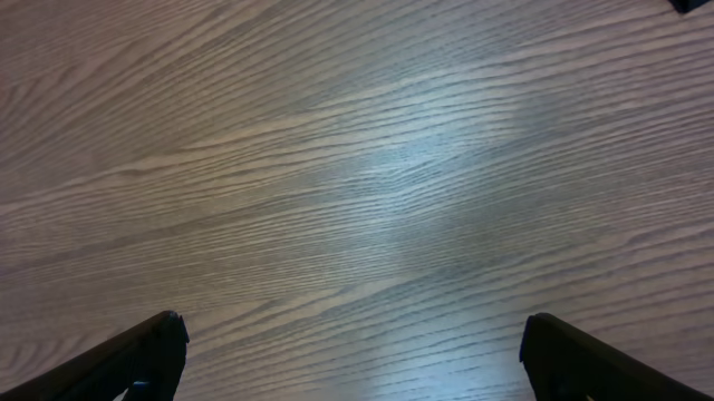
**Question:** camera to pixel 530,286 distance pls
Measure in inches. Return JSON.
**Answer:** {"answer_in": 11.4}

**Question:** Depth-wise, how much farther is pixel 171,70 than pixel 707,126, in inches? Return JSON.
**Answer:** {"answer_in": 3.8}

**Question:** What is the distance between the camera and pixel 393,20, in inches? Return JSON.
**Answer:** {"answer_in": 12.1}

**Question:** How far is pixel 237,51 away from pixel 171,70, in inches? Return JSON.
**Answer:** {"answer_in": 2.9}

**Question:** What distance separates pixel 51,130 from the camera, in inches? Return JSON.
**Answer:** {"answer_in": 15.4}

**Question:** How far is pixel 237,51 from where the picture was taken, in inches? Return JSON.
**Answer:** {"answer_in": 13.4}

